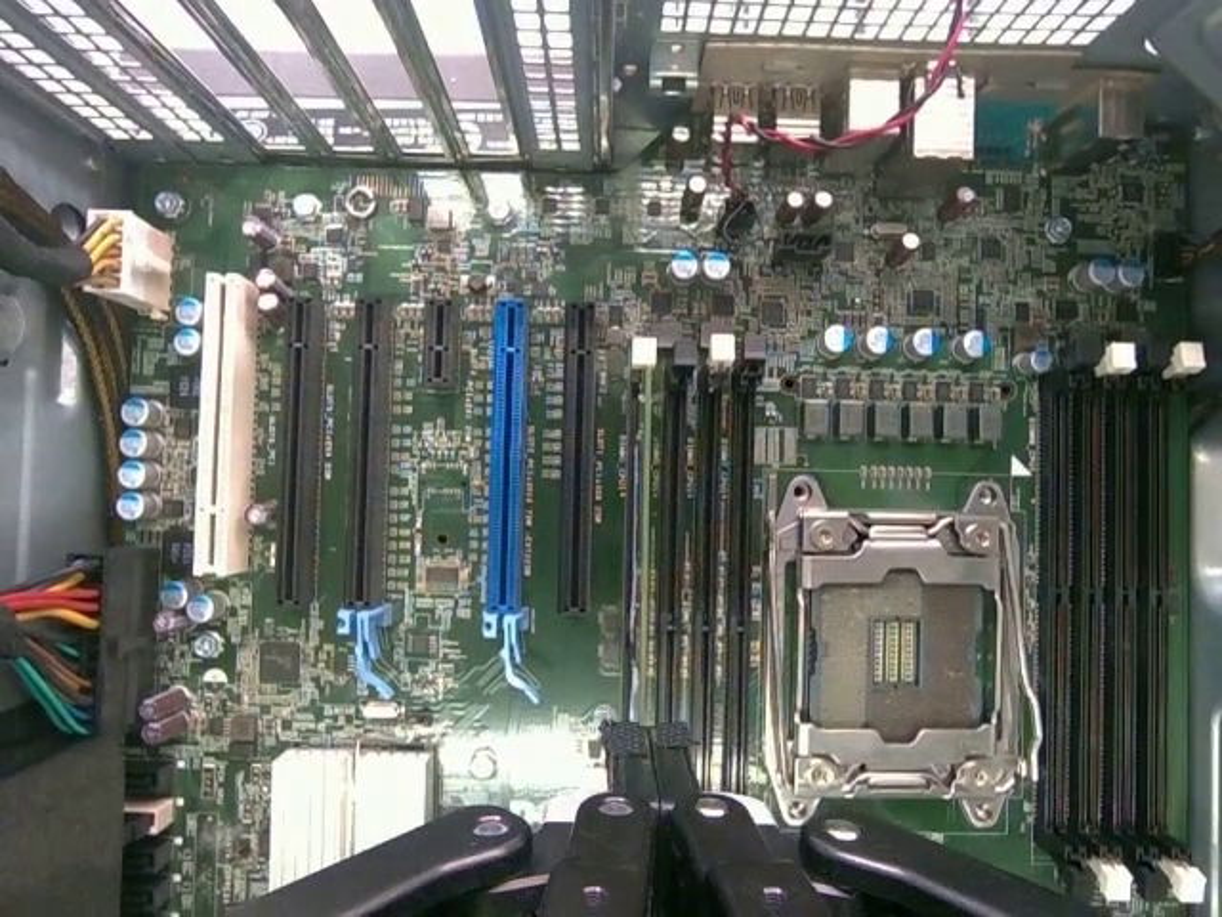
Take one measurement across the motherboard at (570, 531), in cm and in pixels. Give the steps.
True span ≈ 31.4 cm
Endpoints: (144, 542), (1186, 516)
Span in the image = sqrt((1186 - 144)^2 + (542 - 516)^2) = 1042 px
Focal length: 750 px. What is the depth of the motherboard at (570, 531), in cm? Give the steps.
Distance from the camera = focal length * true span / span in the image = 750 * 31.4 / 1042 = 22.6 cm
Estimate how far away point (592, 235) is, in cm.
22.8
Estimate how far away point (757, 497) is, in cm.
22.5
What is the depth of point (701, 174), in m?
0.23
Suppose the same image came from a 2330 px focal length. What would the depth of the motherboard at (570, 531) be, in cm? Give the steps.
Distance from the camera = focal length * true span / span in the image = 2330 * 31.4 / 1042 = 70.2 cm
